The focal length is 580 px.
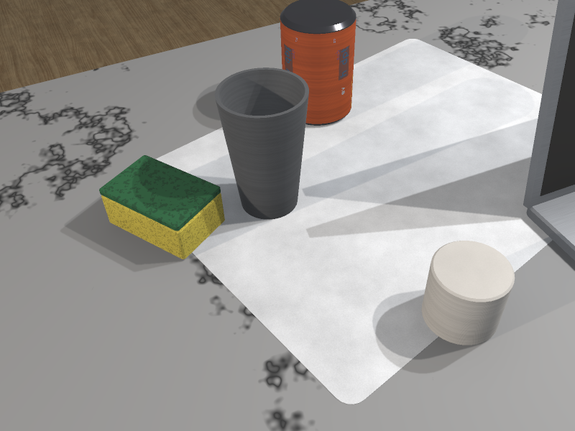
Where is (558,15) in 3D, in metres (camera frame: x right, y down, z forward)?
(0.190, -0.140, 0.406)

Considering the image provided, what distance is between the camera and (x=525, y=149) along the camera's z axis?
1.877 ft

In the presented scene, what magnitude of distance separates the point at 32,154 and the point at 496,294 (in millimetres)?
464

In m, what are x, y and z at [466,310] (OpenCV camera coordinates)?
(0.119, 0.063, 0.383)

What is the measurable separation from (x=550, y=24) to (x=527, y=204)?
0.387 metres

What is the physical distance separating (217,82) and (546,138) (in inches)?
14.87

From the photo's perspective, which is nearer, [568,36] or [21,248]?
[568,36]

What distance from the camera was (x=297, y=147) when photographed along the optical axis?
18.27 inches

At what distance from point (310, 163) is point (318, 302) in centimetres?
17.1

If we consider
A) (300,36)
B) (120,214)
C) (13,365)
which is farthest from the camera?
(300,36)

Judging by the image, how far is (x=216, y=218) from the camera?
495 mm

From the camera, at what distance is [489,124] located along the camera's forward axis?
0.604 meters

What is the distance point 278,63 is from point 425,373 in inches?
17.48

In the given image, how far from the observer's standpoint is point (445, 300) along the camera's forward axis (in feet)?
1.273

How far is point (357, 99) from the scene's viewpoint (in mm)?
646

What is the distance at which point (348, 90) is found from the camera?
1.956 ft

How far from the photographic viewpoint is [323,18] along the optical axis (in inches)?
21.61

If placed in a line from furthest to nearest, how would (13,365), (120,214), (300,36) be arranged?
(300,36)
(120,214)
(13,365)

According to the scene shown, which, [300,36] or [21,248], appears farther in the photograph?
[300,36]

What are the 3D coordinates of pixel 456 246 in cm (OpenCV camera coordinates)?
(12.0, 2.2, 41.0)

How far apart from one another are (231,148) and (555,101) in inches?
9.94

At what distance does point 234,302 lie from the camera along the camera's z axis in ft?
1.460
